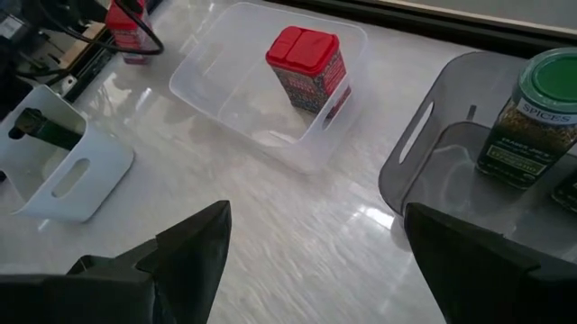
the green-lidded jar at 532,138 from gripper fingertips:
16.3 cm
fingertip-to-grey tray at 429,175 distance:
20.3 cm
